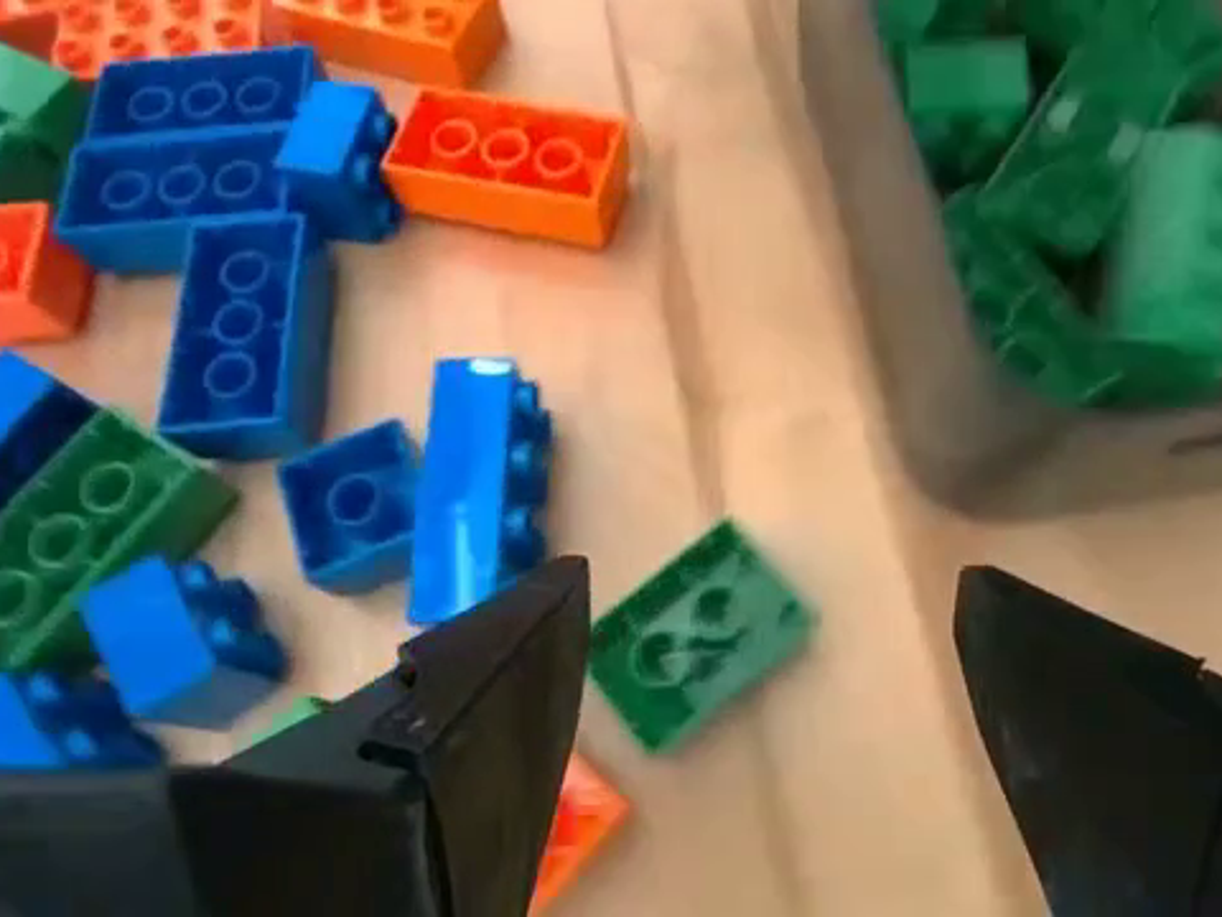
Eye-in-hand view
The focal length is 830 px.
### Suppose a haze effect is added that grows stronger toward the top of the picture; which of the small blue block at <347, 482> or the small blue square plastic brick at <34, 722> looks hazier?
the small blue block

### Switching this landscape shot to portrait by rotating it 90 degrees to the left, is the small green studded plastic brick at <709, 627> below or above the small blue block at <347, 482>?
above

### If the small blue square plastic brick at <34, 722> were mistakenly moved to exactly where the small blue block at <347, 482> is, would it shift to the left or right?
right

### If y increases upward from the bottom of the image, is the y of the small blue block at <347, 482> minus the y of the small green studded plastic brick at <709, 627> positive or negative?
positive

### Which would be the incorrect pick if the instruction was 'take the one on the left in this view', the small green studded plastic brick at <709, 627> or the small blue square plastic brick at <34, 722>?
the small green studded plastic brick

